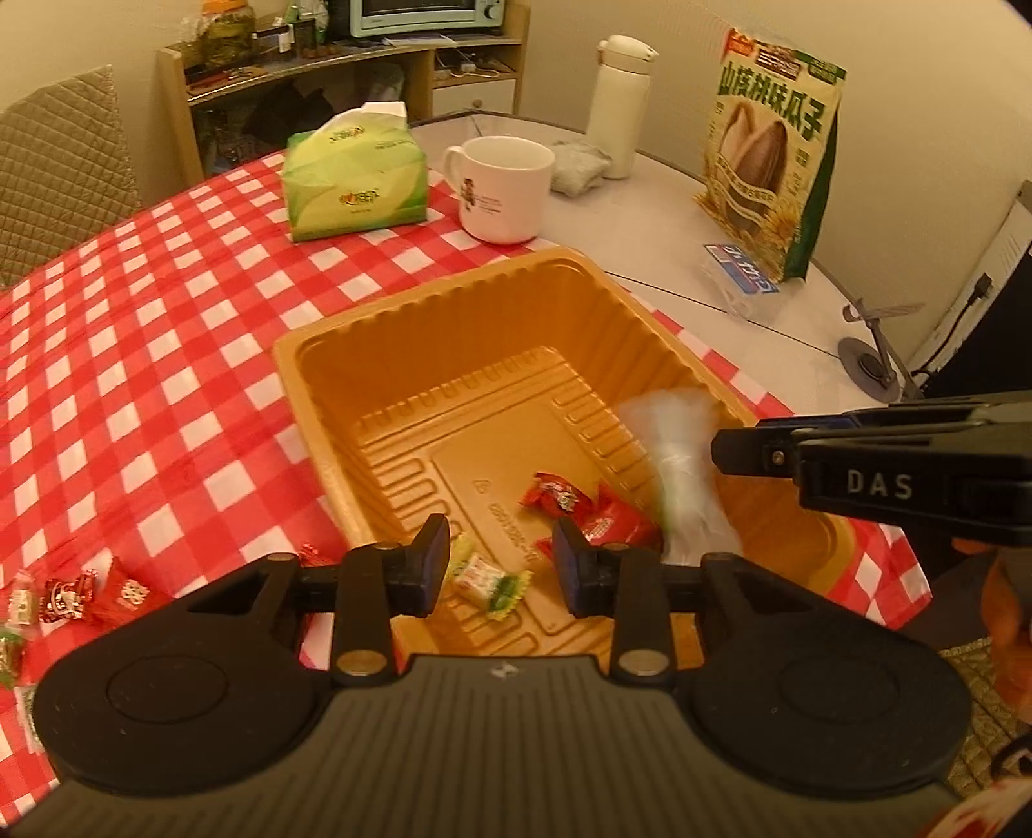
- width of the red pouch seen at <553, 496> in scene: 2.1cm
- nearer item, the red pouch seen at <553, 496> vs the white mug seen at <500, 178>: The red pouch
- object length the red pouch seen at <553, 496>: 3.6cm
